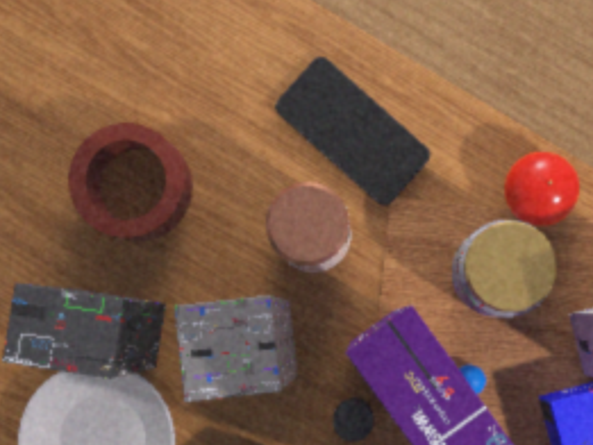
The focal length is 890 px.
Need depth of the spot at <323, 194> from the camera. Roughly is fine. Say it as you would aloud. seventy-nine centimetres
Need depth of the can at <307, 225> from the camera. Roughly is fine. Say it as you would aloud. seventy-nine centimetres
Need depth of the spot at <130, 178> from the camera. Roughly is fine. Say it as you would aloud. ninety-one centimetres
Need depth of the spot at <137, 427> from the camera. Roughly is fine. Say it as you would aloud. eighty-eight centimetres
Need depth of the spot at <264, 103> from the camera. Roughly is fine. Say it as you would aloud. ninety-one centimetres
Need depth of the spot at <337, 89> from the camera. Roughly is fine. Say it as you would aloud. ninety centimetres
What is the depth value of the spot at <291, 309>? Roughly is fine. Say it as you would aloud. eighty-nine centimetres
